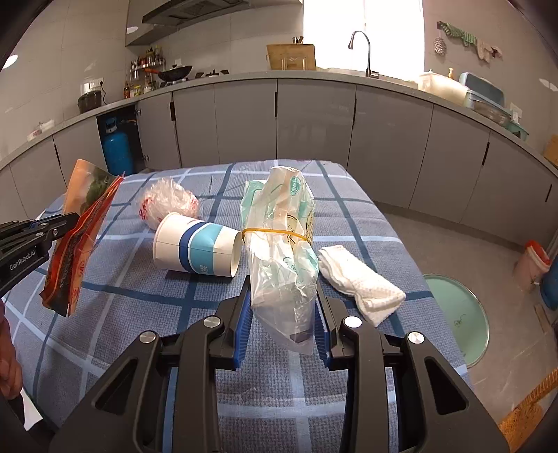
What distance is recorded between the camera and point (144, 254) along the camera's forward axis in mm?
250

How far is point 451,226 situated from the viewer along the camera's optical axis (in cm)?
106.8

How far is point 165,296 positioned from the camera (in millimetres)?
205

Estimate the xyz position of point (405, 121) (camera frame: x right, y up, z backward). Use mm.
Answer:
(649, 552, -867)

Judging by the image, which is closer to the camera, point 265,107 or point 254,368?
point 254,368

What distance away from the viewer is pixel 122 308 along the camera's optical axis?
180 millimetres

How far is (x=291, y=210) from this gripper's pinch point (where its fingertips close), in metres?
0.06

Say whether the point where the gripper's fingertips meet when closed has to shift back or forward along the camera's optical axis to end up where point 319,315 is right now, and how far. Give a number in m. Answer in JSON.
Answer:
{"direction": "back", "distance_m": 0.041}

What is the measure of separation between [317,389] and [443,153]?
1251 millimetres

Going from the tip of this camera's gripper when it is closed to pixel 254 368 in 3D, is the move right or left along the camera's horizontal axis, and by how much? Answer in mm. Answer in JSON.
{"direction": "left", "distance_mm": 22}

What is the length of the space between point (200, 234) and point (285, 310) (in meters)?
0.14

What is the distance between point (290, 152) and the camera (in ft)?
3.98

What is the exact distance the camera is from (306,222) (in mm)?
167

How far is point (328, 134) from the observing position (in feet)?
3.51

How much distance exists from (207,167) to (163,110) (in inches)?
51.83

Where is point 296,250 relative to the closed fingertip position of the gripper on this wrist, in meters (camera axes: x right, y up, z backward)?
(0.009, 0.023, -0.004)

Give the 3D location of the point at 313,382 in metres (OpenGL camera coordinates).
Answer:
(0.028, -0.124, -0.140)

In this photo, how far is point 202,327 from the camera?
7.3cm

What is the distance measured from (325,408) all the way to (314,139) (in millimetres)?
1194

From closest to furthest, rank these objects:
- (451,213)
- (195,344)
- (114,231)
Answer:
1. (195,344)
2. (114,231)
3. (451,213)

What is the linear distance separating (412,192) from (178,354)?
1.32m

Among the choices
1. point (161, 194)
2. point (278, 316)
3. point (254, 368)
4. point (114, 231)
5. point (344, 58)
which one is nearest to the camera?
point (278, 316)

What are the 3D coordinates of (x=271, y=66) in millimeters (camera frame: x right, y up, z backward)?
(-59, 1214, -1271)

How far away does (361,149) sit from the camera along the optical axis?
1.05 metres

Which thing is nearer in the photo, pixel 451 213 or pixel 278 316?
pixel 278 316

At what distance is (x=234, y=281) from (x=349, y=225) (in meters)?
0.18

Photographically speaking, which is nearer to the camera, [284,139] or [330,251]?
[330,251]
